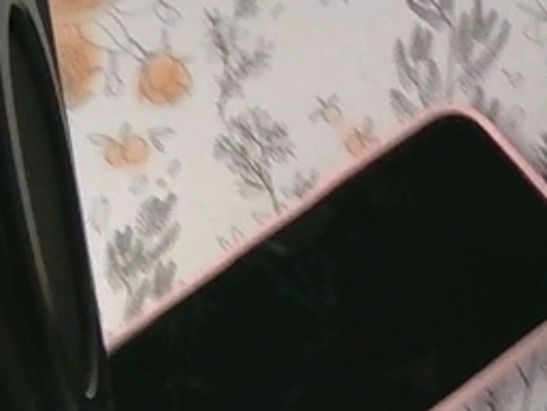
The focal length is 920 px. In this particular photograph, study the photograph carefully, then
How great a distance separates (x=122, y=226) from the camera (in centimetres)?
29.5

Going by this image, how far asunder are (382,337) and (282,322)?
0.03 metres

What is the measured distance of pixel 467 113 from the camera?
269 mm

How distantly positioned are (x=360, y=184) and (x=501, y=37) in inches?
2.77

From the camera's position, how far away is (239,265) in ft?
0.88

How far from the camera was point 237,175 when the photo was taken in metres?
0.29

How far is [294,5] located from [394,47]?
38 mm

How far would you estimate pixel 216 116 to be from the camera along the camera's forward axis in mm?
300

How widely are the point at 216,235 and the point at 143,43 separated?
7.4cm

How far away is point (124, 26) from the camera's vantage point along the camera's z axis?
318 mm

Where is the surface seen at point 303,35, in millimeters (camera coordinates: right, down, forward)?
(11, -56, 303)

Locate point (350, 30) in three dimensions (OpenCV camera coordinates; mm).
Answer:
(26, -58, 300)

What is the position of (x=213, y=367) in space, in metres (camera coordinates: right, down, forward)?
(-0.016, 0.045, 0.262)

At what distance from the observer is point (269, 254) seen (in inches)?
10.54

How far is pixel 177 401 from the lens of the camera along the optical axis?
261 millimetres

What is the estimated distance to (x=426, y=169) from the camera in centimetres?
26.6
